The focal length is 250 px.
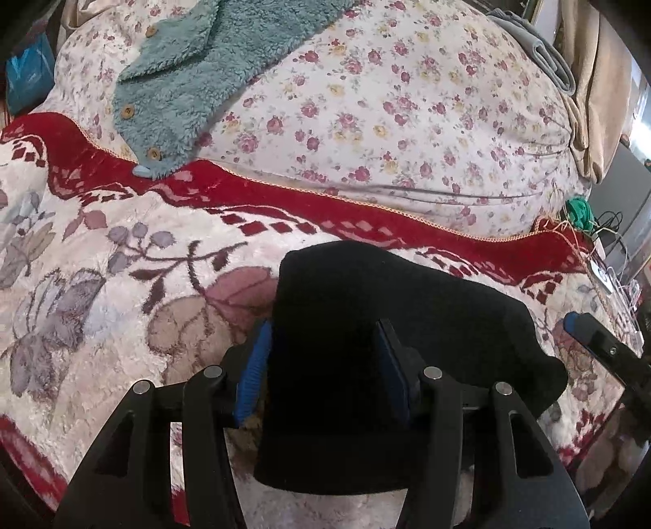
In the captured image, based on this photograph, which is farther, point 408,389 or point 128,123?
point 128,123

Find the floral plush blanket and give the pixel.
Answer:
[102,305]

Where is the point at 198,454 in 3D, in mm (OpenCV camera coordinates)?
(-29, 45, 42)

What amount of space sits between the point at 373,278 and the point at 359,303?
0.86 inches

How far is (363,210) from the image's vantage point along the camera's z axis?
0.380 meters

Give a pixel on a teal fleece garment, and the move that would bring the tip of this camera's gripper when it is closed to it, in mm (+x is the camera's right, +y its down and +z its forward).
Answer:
(195, 81), offset (-199, -325, 147)

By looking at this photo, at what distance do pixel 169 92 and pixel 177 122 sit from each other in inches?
2.63

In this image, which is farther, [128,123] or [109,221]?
[128,123]

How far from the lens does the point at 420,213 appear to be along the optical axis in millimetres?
421

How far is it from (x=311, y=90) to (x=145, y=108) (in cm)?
28.7

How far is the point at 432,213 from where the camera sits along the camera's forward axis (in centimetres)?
42.1

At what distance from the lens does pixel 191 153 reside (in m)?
0.332

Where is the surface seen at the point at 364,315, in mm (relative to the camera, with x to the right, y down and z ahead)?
(23, 27, 134)

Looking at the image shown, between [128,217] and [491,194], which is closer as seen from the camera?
[128,217]

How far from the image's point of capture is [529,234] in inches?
16.93

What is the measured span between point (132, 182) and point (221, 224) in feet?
0.635

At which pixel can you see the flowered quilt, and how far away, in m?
(387, 122), 0.360 m

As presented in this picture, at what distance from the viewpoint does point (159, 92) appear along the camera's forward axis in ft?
0.901

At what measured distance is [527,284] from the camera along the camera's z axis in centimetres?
38.8

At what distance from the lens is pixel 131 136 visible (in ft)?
0.992

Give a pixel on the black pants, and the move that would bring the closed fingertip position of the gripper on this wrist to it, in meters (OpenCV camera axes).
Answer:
[387, 293], offset (0.040, -0.018, 0.018)
